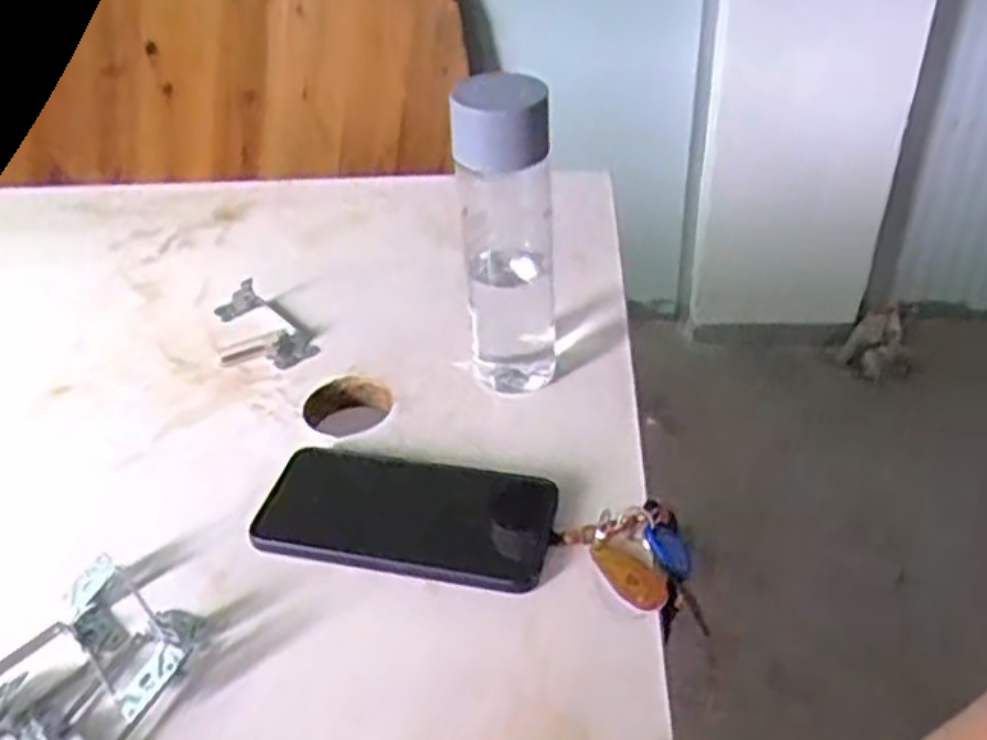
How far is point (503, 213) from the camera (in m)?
0.532
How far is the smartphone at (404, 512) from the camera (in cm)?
50.3
